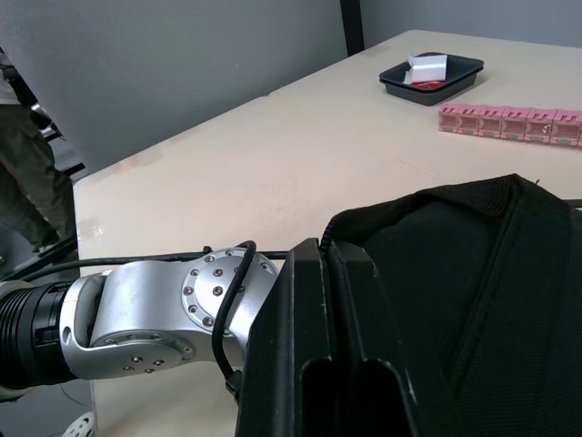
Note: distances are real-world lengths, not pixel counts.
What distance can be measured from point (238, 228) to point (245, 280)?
205mm

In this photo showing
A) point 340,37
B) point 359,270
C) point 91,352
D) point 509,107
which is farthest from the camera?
point 340,37

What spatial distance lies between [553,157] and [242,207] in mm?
343

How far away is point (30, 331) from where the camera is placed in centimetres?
19.8

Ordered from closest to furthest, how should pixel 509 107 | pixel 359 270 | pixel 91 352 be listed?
1. pixel 359 270
2. pixel 91 352
3. pixel 509 107

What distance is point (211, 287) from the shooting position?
0.657 ft

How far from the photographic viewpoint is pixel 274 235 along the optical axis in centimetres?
37.4

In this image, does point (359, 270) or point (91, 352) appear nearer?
point (359, 270)

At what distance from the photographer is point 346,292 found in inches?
2.72

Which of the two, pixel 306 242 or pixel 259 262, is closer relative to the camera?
pixel 306 242

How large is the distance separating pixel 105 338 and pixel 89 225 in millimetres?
345

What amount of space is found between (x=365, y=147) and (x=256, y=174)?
148 mm

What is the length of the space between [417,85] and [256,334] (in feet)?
1.843

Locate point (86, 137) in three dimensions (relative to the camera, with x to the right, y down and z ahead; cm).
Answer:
(-38.2, -14.7, 66.1)

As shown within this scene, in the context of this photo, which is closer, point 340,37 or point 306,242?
point 306,242

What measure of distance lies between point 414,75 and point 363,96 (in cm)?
8.5

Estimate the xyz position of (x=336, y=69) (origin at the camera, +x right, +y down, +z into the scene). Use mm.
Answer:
(97, -306, 737)

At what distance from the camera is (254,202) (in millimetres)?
430

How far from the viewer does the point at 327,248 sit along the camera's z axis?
9.4 centimetres

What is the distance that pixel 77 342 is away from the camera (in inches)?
7.54

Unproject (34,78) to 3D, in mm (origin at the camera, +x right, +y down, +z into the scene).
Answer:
(-420, -225, 574)

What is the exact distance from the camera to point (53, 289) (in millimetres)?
216

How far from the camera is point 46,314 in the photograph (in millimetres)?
202
